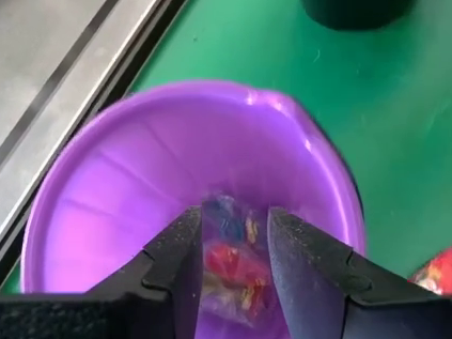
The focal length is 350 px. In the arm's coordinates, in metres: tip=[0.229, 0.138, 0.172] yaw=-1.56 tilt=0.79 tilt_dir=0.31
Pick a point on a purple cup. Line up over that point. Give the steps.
Purple cup: pixel (181, 169)
Where the gripper would land: (285, 271)
Offset right in the picture ≈ -0.063 m
Offset up in the picture ≈ 0.067 m
Picture right, in the arm's axes = (cos(yaw), sin(yaw)) = (cos(-1.56), sin(-1.56)) = (0.011, -1.000)
Picture up, in the arm's axes = (-sin(yaw), cos(yaw)) = (1.000, 0.011)
Move = offset right * picture right + offset up * picture up = -0.063 * (0.011, -1.000) + 0.067 * (1.000, 0.011) = (0.066, 0.064) m
Goal = tip + move = (0.229, 0.138) + (0.066, 0.064) = (0.295, 0.202) m
Distance to move = sqrt(0.066^2 + 0.064^2) = 0.092 m
Lined up before moving (within 0.02 m)? 0.092 >= 0.02, so no
